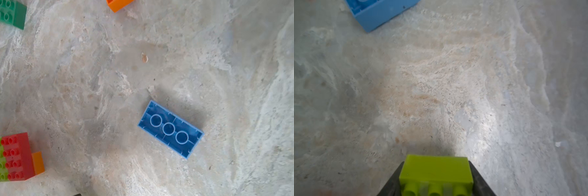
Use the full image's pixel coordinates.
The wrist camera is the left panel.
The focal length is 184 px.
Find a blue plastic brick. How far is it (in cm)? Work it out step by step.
Location: (171, 129)
Edges: (143, 112), (194, 146)
Size in the image = sqrt((194 - 143)^2 + (146 - 112)^2) = 61 px
Real size: about 6.5 cm
Distance = focal length * real size / size in the image = 184 * 6.5 / 61 = 19.6 cm
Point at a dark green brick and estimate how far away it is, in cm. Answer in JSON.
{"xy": [4, 10], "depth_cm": 27.9}
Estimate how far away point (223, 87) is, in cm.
20.1
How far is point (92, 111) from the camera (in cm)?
26.2
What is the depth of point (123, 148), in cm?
24.9
